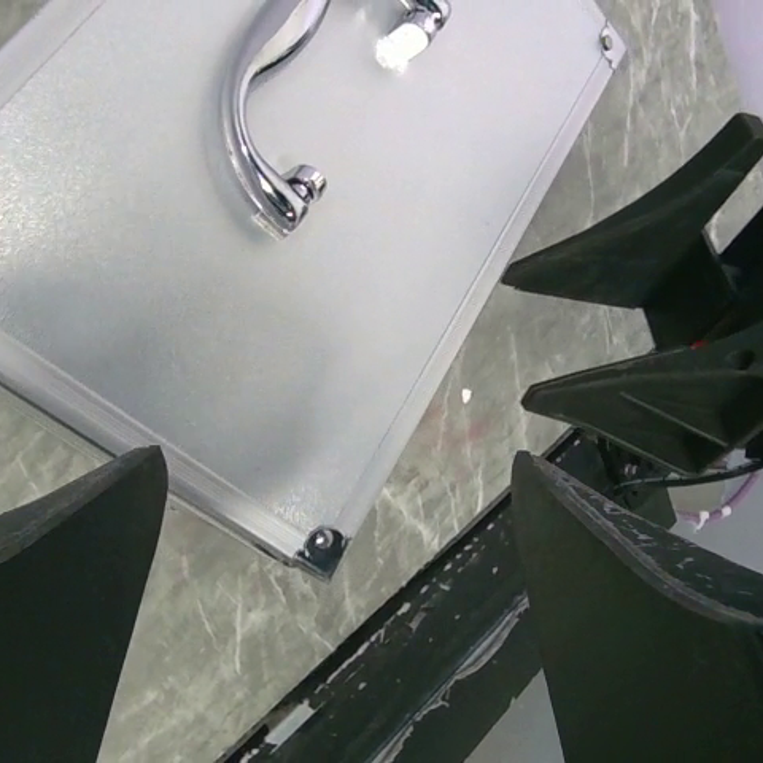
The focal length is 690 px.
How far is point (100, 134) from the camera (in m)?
0.17
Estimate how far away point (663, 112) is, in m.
0.57
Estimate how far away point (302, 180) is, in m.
0.19
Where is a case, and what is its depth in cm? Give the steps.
Pixel: (218, 305)
Endpoints: (11, 41), (480, 306)
Apparent span = sqrt((480 - 11)^2 + (306 - 41)^2) = 539 px
True span ≈ 15.6 cm
Depth = focal length * true span / apparent span = 690 * 15.6 / 539 = 20.0 cm
